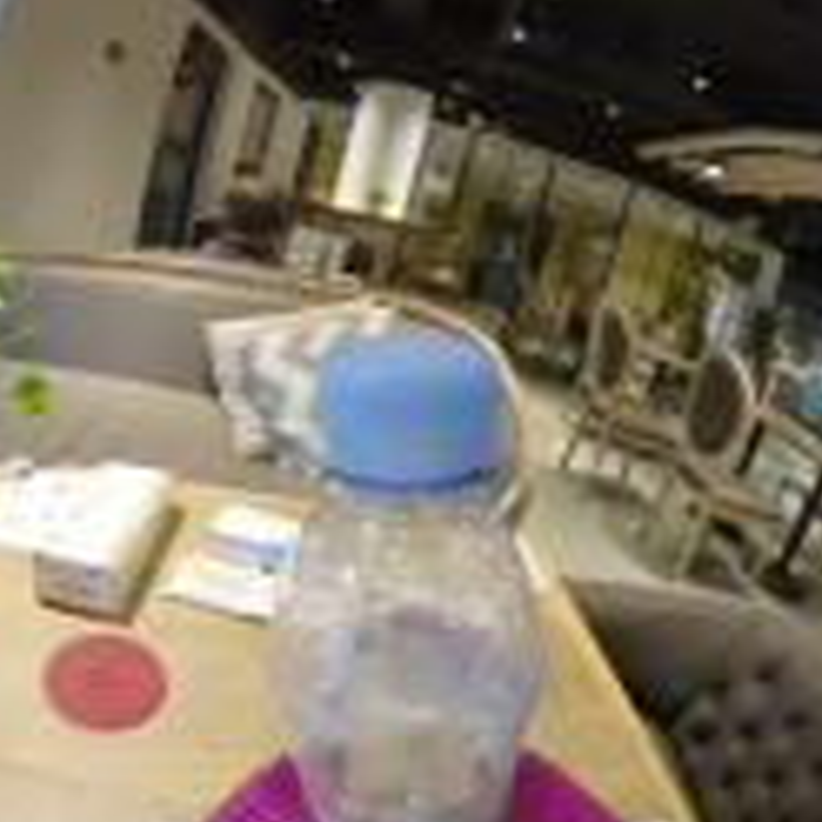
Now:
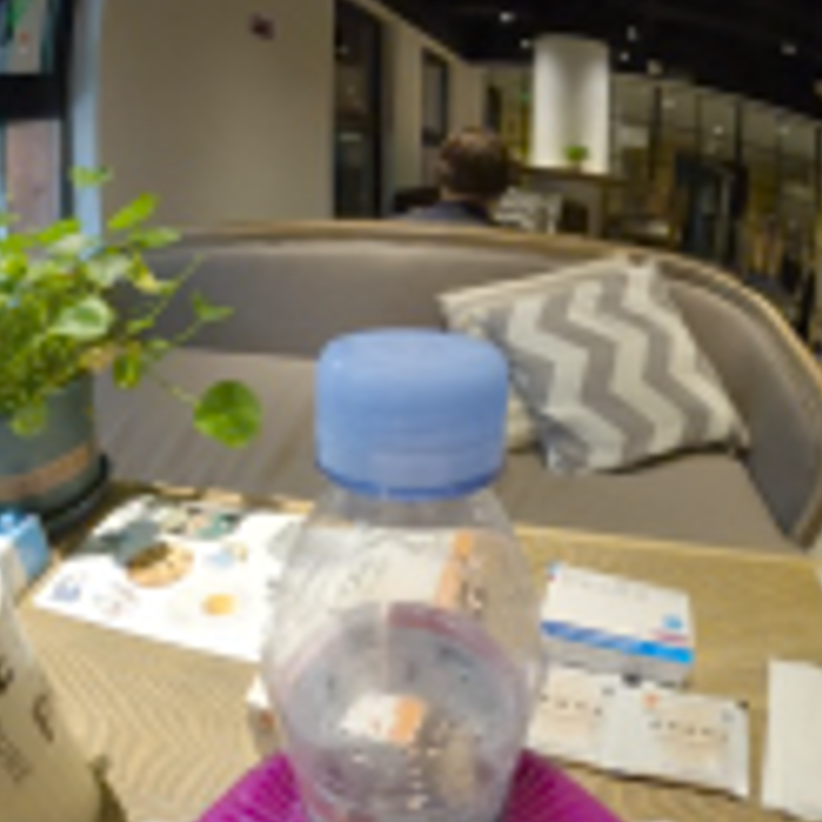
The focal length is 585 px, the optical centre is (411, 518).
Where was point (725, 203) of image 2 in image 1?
[524, 254]
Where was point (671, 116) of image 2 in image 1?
[482, 168]
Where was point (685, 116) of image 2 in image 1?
[496, 169]
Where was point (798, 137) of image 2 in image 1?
[607, 195]
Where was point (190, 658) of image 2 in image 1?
out of view
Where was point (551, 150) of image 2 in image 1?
[354, 192]
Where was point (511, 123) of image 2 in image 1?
[324, 162]
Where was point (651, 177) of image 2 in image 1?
[449, 224]
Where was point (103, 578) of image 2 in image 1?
out of view
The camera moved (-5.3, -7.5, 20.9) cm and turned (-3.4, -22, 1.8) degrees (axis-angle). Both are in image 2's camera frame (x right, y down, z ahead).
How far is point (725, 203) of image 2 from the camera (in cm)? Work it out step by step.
Same point in image 1: (524, 254)
Lens distortion: too large to triangulate
Depth ≈ 457.9 cm
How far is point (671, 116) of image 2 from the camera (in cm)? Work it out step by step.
Same point in image 1: (482, 168)
Lens distortion: too large to triangulate
Depth ≈ 429.8 cm
